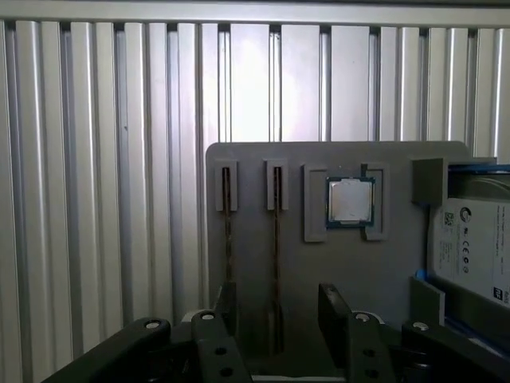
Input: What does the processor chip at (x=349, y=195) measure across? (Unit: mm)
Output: 34 mm
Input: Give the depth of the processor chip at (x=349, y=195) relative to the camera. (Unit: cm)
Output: 23.1 cm
